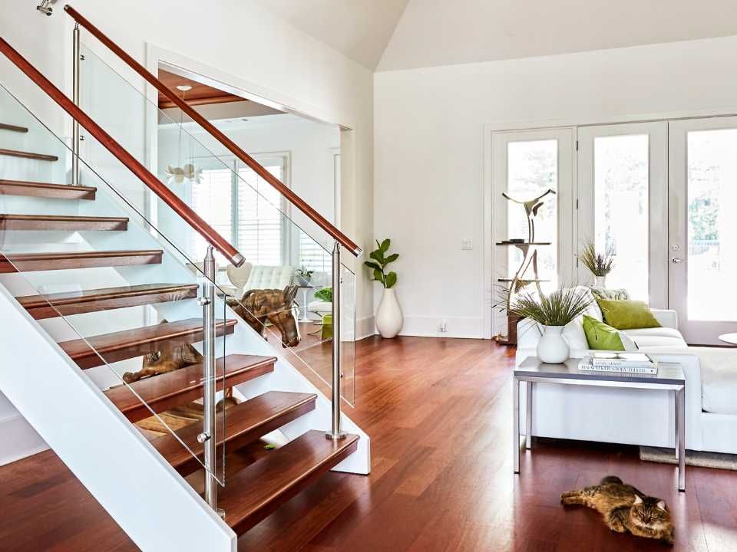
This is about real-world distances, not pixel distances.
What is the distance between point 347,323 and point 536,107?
498 centimetres

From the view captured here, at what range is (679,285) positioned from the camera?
23.8ft

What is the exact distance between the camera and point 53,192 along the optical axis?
9.53 ft

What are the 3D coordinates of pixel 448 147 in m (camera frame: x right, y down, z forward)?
(0.89, -1.42, 7.92)

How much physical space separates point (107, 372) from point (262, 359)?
37.1 inches

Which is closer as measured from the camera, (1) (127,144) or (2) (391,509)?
(2) (391,509)

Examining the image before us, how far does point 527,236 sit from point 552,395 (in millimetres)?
4271

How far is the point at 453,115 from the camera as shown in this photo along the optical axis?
7.90 metres

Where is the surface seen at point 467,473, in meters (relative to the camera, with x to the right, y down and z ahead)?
(0.46, 0.91, 3.30)

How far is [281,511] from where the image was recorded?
2814mm

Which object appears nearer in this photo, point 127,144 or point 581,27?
point 127,144

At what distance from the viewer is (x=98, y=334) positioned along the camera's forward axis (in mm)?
2503

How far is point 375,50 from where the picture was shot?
25.3ft

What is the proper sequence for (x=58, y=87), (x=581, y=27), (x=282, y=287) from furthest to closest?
1. (x=581, y=27)
2. (x=58, y=87)
3. (x=282, y=287)

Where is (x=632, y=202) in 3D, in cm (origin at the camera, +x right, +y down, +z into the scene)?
(270, -75, 739)

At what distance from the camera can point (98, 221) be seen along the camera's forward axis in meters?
2.97

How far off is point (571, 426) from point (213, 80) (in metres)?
3.36

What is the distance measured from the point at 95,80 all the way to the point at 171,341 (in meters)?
1.88

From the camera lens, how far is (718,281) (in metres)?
7.15

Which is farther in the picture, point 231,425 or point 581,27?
point 581,27

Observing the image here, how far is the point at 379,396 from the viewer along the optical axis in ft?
16.1

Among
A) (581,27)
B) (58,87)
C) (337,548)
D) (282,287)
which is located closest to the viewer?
(337,548)

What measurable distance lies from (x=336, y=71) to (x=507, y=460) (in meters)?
4.86
